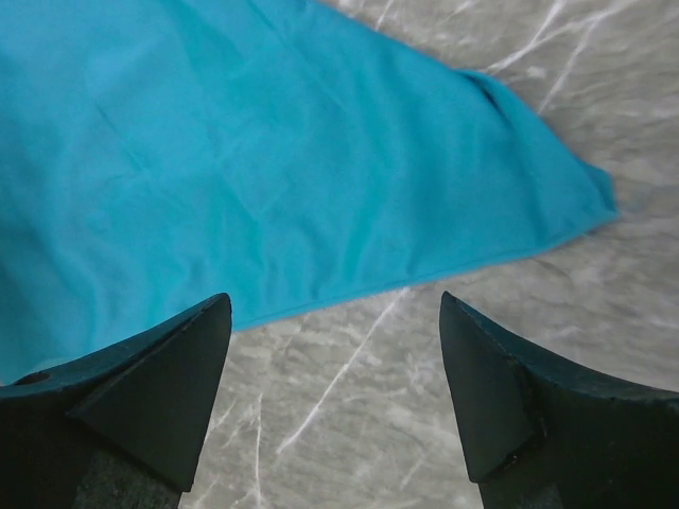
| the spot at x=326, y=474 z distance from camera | 30cm |
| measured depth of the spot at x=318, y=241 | 26cm |
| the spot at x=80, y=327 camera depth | 34cm |
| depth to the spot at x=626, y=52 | 19cm |
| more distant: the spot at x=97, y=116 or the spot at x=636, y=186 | the spot at x=97, y=116 |
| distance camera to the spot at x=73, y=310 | 34cm |
